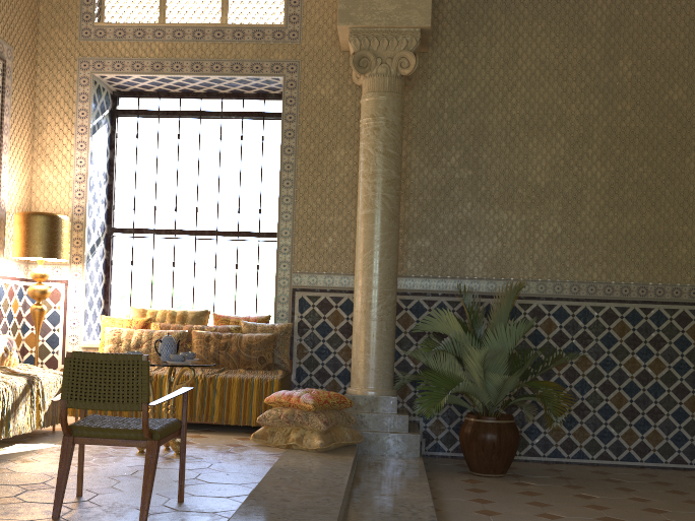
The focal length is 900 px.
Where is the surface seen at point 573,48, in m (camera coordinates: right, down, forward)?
(3.15, -2.95, 12.88)

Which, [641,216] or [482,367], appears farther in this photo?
[641,216]

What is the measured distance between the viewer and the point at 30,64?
13035mm

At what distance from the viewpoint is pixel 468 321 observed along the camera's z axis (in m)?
11.5

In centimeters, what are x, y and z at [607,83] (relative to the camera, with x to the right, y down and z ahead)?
(360, -245, 1282)

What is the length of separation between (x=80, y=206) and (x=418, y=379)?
18.0 feet

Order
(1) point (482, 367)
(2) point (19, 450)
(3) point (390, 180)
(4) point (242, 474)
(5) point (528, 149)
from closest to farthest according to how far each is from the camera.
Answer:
(4) point (242, 474) < (2) point (19, 450) < (1) point (482, 367) < (3) point (390, 180) < (5) point (528, 149)

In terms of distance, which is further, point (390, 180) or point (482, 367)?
point (390, 180)

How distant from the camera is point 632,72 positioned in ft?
42.0

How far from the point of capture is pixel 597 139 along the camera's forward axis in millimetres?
12776

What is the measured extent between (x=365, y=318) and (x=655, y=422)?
4315mm

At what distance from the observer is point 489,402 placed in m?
11.3

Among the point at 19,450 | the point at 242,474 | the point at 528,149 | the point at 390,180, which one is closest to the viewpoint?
the point at 242,474

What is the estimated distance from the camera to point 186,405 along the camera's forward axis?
7100 millimetres

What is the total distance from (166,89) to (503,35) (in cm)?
513

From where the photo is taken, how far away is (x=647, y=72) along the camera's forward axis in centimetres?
1281

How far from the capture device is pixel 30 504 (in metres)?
6.72

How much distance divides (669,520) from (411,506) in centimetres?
276

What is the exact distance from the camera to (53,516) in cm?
630

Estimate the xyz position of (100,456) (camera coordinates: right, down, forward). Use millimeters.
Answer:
(-2559, 2027, 9113)

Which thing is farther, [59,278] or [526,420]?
[59,278]

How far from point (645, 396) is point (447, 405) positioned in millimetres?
2708

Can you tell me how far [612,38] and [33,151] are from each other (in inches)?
332
